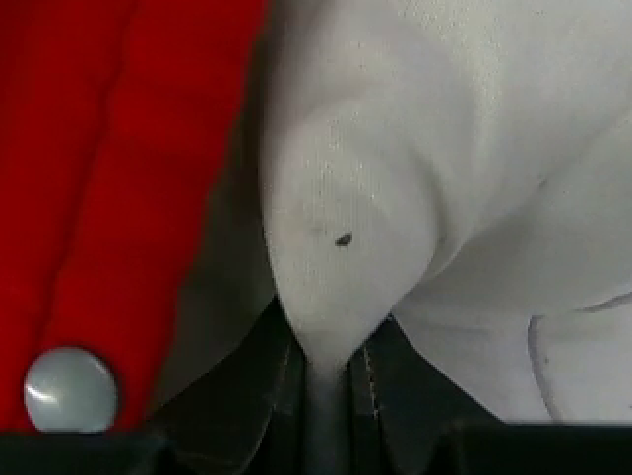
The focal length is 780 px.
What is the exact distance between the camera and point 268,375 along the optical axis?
9.8 centimetres

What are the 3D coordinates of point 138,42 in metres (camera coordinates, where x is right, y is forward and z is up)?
(-0.024, 0.104, 0.026)

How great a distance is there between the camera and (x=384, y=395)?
9.0 centimetres

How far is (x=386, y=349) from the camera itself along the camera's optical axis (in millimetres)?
107

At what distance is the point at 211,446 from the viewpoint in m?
0.076

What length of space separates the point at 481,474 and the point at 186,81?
8.3cm

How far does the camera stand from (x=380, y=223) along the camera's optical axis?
113mm

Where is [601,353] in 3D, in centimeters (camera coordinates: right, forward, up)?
(8.0, 21.7, -3.2)

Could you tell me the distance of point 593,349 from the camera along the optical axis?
21.7 centimetres

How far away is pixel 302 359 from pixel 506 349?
116 millimetres

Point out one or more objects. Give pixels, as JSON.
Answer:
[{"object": "pillow", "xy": [591, 2]}, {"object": "round snap button", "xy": [71, 387]}]

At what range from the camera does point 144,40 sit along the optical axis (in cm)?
10.4

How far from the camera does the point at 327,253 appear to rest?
0.111 meters
